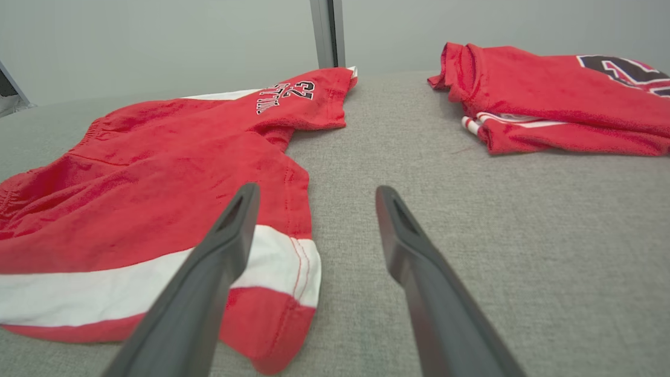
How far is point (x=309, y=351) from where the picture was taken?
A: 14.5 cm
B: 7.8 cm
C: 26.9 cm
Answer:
A
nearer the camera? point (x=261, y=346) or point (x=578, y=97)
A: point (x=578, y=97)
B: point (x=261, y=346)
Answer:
B
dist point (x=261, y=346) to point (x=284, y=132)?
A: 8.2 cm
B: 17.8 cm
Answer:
B
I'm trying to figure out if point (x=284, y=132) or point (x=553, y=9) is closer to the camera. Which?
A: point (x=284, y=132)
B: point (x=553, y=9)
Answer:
A
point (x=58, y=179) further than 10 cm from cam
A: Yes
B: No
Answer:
A
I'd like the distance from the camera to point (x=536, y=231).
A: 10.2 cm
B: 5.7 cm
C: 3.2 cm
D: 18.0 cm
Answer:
D
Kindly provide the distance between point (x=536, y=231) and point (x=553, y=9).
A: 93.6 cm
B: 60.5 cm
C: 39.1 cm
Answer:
B
